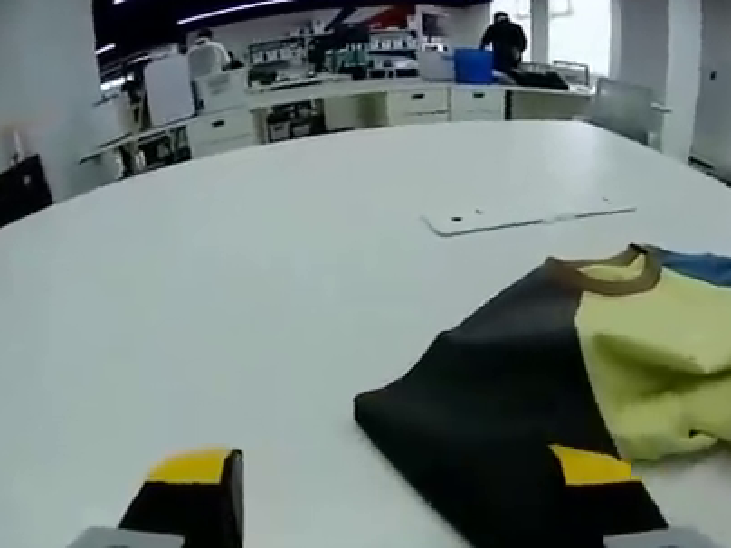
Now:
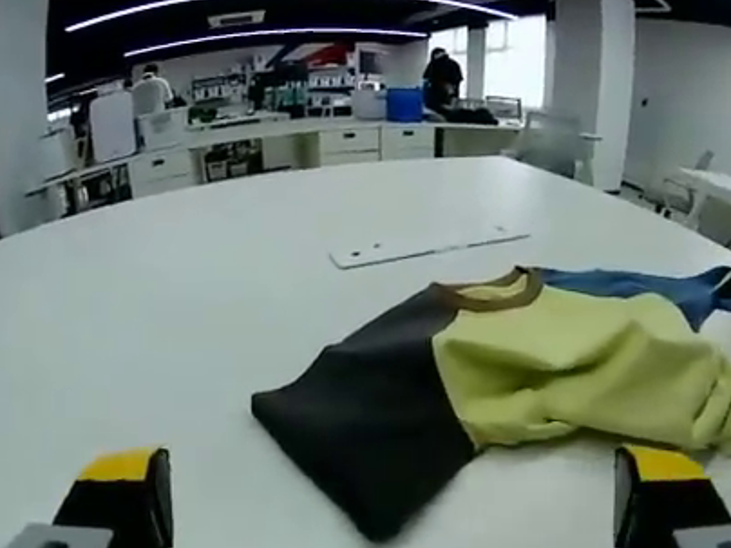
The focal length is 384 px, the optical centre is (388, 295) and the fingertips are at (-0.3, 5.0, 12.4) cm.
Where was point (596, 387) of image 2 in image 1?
out of view
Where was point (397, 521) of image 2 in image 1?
out of view
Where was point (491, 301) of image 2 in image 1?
[615, 283]
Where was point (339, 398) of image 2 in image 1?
[459, 400]
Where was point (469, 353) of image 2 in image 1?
[615, 348]
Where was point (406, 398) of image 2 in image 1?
[544, 403]
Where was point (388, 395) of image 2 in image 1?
[517, 396]
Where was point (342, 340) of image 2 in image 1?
[458, 326]
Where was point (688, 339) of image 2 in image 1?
out of view
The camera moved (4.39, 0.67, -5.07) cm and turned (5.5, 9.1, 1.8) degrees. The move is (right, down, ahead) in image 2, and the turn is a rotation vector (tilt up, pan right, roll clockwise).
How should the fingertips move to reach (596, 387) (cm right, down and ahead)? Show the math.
Same point in image 1: out of view, so can't triangulate
Depth by eye ~ 21.6 cm
Right of the camera ~ 13.4 cm
Down from the camera ~ 5.9 cm
Offset = (right, down, depth) - fingertips = (13.4, 5.9, 21.6) - (-0.3, 5.0, 12.4) = (13.7, 0.9, 9.2) cm
Between the fingers? no
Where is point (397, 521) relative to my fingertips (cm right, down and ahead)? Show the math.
Same point in image 1: out of view, so can't triangulate
Depth by eye ~ 17.1 cm
Right of the camera ~ 0.5 cm
Down from the camera ~ 11.5 cm
Offset = (right, down, depth) - fingertips = (0.5, 11.5, 17.1) - (-0.3, 5.0, 12.4) = (0.8, 6.5, 4.7) cm
Between the fingers? no
